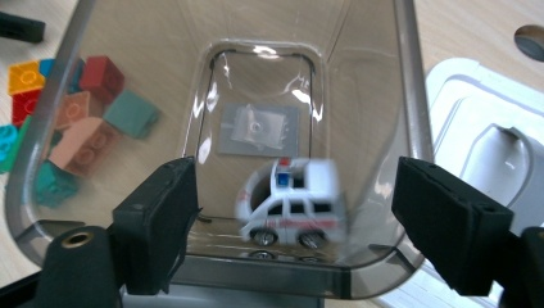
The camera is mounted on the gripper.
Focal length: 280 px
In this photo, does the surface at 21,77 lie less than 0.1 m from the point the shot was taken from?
No.
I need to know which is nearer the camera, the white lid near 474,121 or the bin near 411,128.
The bin.
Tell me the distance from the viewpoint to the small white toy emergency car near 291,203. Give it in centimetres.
Approx. 22.7 cm.
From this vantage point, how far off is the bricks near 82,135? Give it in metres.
Approx. 0.139 m.
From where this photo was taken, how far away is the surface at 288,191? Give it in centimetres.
Approx. 22.8 cm.
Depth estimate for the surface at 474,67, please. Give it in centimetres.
Approx. 26.9 cm.
